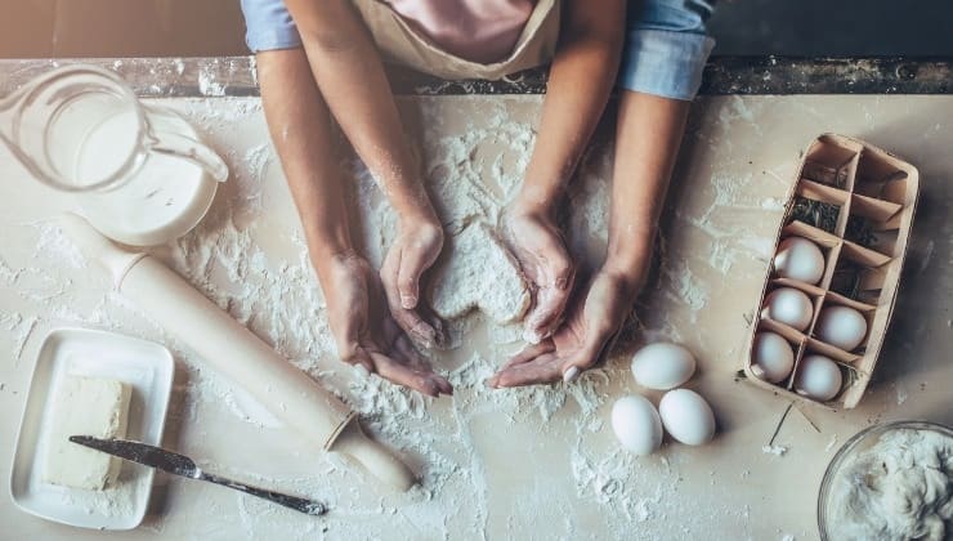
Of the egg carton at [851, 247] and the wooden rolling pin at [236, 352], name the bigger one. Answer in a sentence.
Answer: Setting the egg carton at [851, 247] against the wooden rolling pin at [236, 352], the bigger one is the wooden rolling pin.
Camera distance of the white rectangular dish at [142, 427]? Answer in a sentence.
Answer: The camera is separated from the white rectangular dish at [142, 427] by 104.4 cm.
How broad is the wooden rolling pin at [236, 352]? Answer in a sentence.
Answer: The real width of the wooden rolling pin at [236, 352] is roughly 4.3 cm.
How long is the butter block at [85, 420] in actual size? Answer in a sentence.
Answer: From one end to the other, the butter block at [85, 420] is roughly 9.7 cm.
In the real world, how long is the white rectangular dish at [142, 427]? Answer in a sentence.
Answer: Measured end to end, the white rectangular dish at [142, 427] is approximately 17.1 cm.
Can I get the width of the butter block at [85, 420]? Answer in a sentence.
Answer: A grasp on the butter block at [85, 420] requires a jaw opening of about 6.6 cm.
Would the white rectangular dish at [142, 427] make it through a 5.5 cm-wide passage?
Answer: No.
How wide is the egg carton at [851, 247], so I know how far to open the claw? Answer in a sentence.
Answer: Width-wise, the egg carton at [851, 247] comes in at 10.8 cm.
